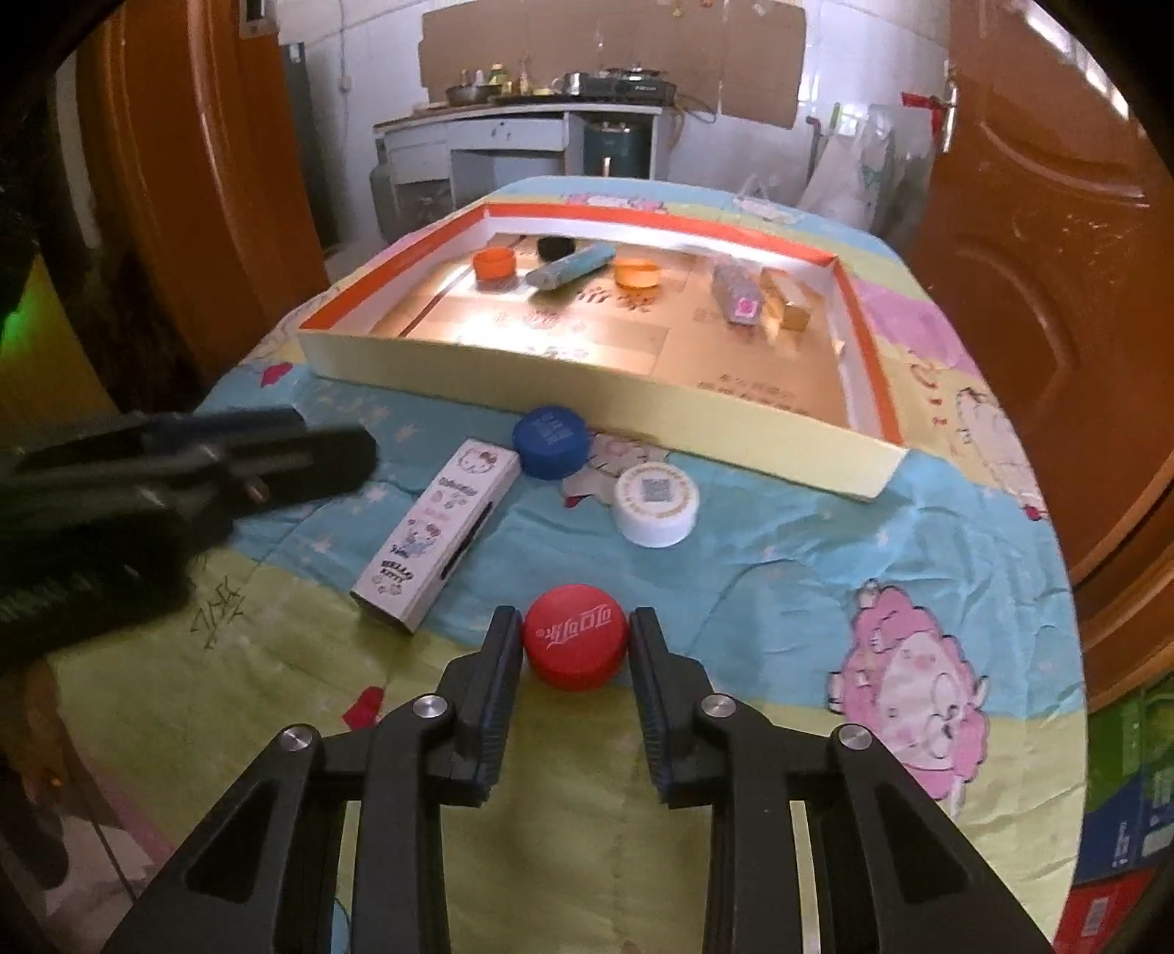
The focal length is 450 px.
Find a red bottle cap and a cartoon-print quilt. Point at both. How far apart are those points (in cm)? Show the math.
Red bottle cap: at (572, 630), depth ≈ 11.9 cm
Cartoon-print quilt: at (915, 614), depth ≈ 13.3 cm
Gap in the image plane ≈ 12.9 cm
Depth gap = 13.3 - 11.9 = 1.4 cm
Straight-line distance = √(gap in the image plane² + depth gap²) = √(12.9² + 1.4²) = 13.0 cm
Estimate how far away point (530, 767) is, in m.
0.111
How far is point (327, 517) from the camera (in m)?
0.165
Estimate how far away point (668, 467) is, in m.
0.162
